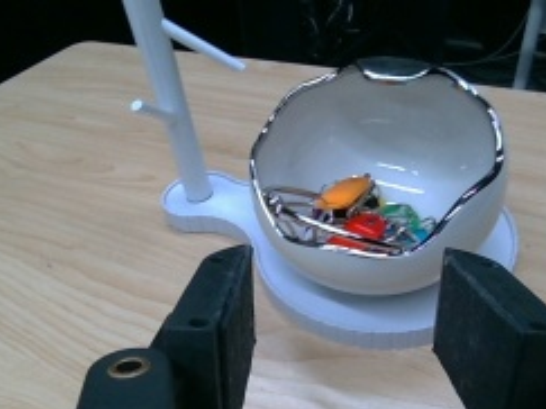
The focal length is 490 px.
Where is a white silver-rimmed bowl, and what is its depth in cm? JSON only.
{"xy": [389, 120], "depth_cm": 30.1}
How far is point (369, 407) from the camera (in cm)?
25.0
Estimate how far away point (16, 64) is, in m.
1.16
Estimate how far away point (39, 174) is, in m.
0.45
